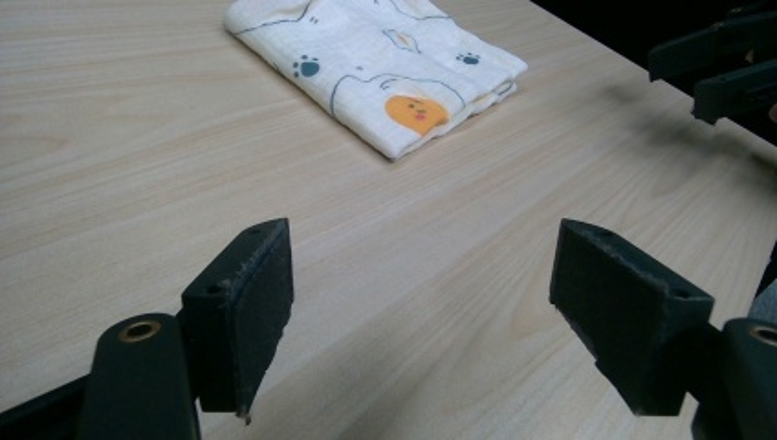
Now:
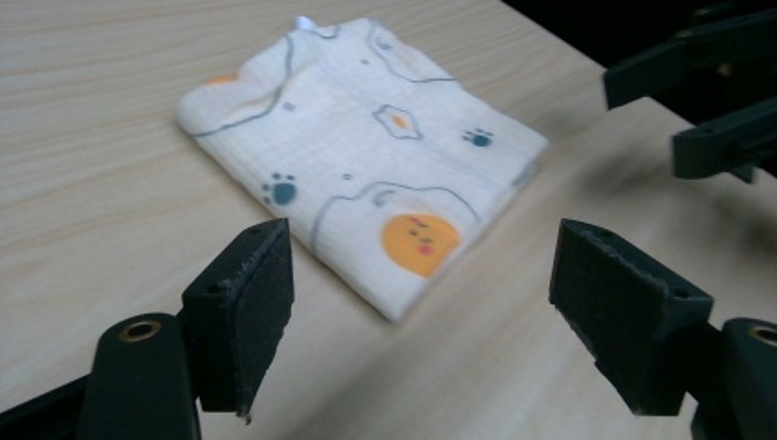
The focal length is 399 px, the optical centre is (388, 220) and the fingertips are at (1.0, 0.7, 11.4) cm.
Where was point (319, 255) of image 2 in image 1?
[336, 113]
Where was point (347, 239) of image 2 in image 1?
[359, 100]
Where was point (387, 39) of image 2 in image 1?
out of view
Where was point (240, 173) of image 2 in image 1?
[276, 57]
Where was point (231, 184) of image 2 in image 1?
[267, 68]
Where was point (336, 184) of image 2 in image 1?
[351, 70]
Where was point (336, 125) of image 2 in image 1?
[351, 35]
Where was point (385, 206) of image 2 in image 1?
[389, 89]
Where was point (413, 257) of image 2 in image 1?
[410, 120]
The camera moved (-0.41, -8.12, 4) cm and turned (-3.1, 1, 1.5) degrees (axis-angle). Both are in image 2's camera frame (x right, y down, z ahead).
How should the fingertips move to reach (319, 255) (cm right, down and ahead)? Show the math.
Same point in image 1: (336, 113)
Lens distortion: small
With the camera's turn undone = (336, 113) rotated by (3.1, -1, -1.5) degrees = (325, 91)
Shift in y = 91 - 255 = -164 px
Pixels from centre = 91 - 220 = -129 px
Depth = (focal length * move down - pixels from centre * move ahead) / shift = (399 * (-8.12) - (-129) * 4) / (-164) = (-3239.88 - (-516)) / (-164) = -2723.88 / (-164) = 16.6 cm
Right of the camera = (x - centre x) * depth / focal length = (319 - 388) * 16.6 / 399 = -2.9 cm
Down from the camera = (y - centre y) * depth / focal length = (255 - 220) * 16.6 / 399 = 1.5 cm
From the fingertips = (right, down, depth) - fingertips = (-2.9, 1.5, 16.6) - (1.0, 0.7, 11.4) = (-3.9, 0.8, 5.2) cm
Between the fingers? no
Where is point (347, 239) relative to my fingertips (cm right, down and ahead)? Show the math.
Same point in image 1: (359, 100)
Lens distortion: small
With the camera's turn undone = (359, 100) rotated by (3.1, -1, -1.5) degrees = (348, 77)
Shift in y = 77 - 239 = -162 px
Pixels from centre = 77 - 220 = -143 px
Depth = (focal length * move down - pixels from centre * move ahead) / shift = (399 * (-8.12) - (-143) * 4) / (-162) = (-3239.88 - (-572)) / (-162) = -2667.88 / (-162) = 16.5 cm
Right of the camera = (x - centre x) * depth / focal length = (347 - 388) * 16.5 / 399 = -1.7 cm
Down from the camera = (y - centre y) * depth / focal length = (239 - 220) * 16.5 / 399 = 0.8 cm
From the fingertips = (right, down, depth) - fingertips = (-1.7, 0.8, 16.5) - (1.0, 0.7, 11.4) = (-2.7, 0.1, 5.1) cm
Between the fingers? no
